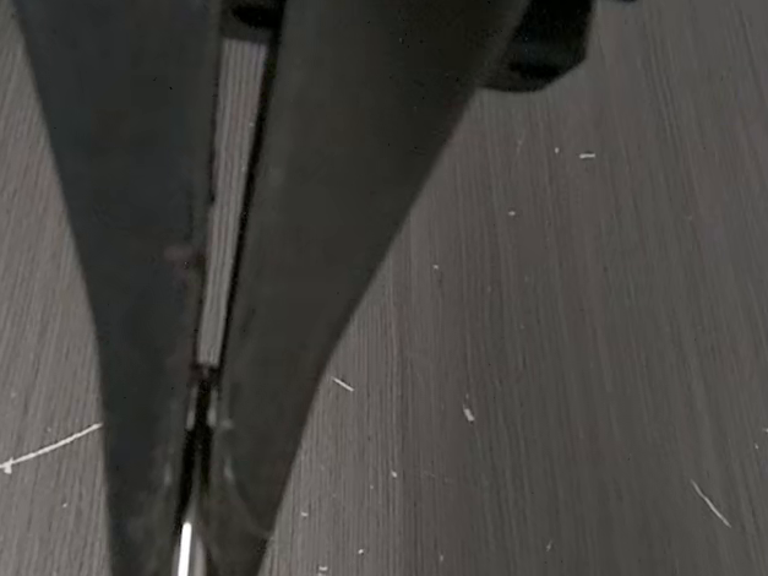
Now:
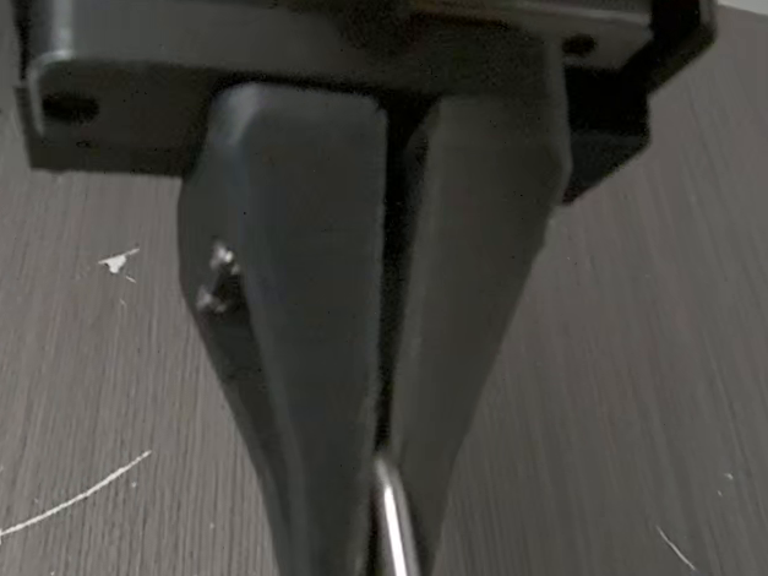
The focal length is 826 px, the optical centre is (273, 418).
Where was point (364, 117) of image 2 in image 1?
moved
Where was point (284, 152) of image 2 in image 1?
moved
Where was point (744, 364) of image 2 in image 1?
out of view
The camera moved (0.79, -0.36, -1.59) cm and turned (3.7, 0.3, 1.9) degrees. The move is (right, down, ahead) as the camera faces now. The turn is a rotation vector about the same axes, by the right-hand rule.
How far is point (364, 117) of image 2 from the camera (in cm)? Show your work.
In image 1: it moved, so can't triangulate
Estimated depth: about 10.5 cm
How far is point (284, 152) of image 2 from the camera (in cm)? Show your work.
In image 1: it moved, so can't triangulate
Estimated depth: about 10.4 cm
